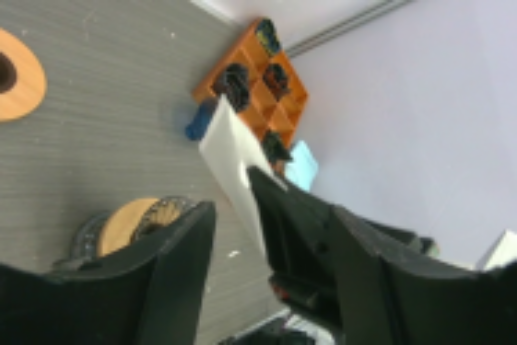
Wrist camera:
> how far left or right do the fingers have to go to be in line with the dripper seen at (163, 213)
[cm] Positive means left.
12.9
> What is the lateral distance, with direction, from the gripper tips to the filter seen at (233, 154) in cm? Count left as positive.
2.6
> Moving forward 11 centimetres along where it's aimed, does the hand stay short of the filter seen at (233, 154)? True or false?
False.
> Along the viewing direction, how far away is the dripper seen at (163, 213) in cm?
36.5
